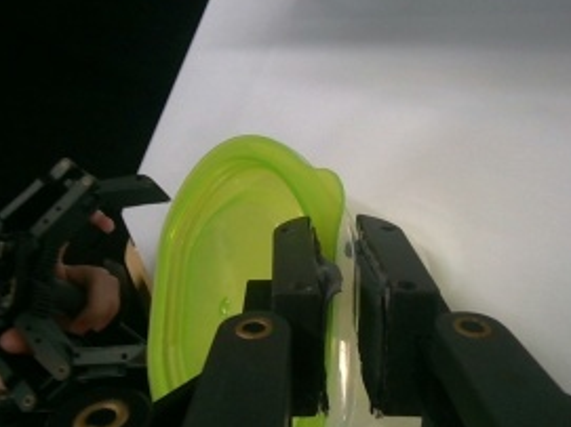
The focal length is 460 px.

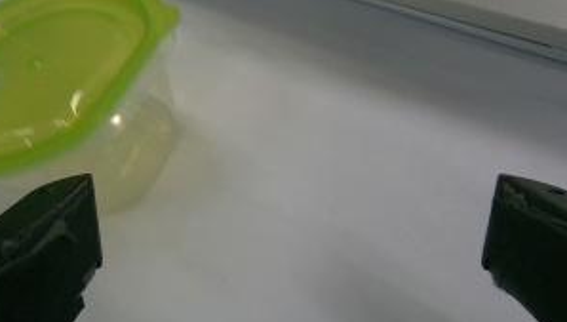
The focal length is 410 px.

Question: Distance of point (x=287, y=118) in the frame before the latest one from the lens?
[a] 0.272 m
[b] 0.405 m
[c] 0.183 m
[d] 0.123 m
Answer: [a] 0.272 m

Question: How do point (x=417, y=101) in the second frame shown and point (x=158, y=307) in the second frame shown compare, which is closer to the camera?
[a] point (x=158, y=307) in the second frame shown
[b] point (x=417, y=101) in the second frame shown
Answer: [a] point (x=158, y=307) in the second frame shown

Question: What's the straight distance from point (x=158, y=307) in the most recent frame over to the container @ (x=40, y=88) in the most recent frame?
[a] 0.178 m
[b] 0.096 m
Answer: [b] 0.096 m

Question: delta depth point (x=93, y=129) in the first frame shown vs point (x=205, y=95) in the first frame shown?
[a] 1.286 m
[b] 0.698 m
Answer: [b] 0.698 m

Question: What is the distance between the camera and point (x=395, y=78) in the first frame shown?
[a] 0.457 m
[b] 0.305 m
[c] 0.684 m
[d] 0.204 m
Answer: [d] 0.204 m

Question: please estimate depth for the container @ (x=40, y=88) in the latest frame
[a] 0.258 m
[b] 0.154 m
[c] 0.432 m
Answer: [b] 0.154 m

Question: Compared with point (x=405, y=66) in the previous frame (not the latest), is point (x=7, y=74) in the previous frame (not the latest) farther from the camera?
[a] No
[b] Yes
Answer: [b] Yes

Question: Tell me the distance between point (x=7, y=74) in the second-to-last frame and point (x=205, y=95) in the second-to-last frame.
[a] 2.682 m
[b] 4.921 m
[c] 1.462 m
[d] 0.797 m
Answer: [d] 0.797 m

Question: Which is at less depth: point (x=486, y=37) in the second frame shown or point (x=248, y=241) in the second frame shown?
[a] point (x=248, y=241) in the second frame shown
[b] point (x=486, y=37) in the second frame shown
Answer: [a] point (x=248, y=241) in the second frame shown

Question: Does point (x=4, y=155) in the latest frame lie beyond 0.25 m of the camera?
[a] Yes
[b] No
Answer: [b] No

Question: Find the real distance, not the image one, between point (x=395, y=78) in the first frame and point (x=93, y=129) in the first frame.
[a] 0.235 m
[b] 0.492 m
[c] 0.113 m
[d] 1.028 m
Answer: [d] 1.028 m

